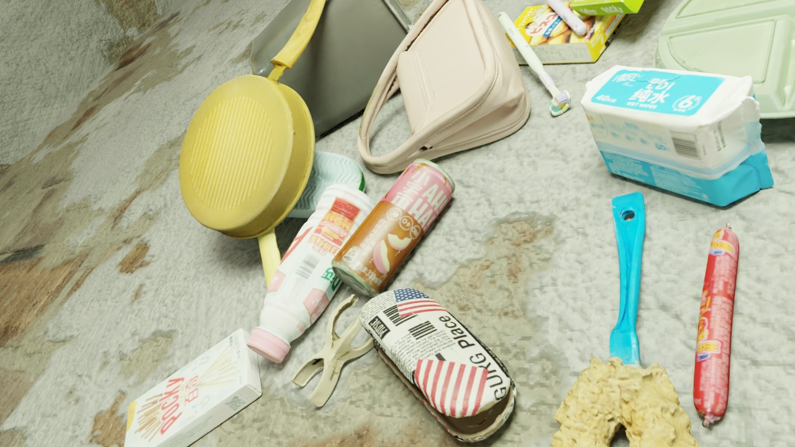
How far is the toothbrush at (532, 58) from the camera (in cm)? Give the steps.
Edge pixels: (502, 11), (561, 114)
Physical span across the line of sight ≈ 13.8 cm
Apparent span = √((561 - 502)² + (114 - 11)²) = 119 px
Focal length ≈ 570 px
Distance = focal length · physical span / apparent span = 570 · 13.8 / 119 = 66.1 cm
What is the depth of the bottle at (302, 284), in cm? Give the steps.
Edge pixels: (352, 188), (267, 359)
Physical span across the line of sight ≈ 20.3 cm
Apparent span = √((352 - 267)² + (359 - 188)²) = 191 px
Distance = focal length · physical span / apparent span = 570 · 20.3 / 191 = 60.6 cm
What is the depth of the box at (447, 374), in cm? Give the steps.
Edge pixels: (379, 294), (499, 428)
Physical span across the line of sight ≈ 14.2 cm
Apparent span = √((499 - 379)² + (428 - 294)²) = 180 px
Distance = focal length · physical span / apparent span = 570 · 14.2 / 180 = 45.0 cm
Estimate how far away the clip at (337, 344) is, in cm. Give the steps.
Edge pixels: (355, 295), (318, 407)
Physical span across the line of sight ≈ 10.8 cm
Apparent span = √((355 - 318)² + (407 - 295)²) = 118 px
Distance = focal length · physical span / apparent span = 570 · 10.8 / 118 = 52.2 cm
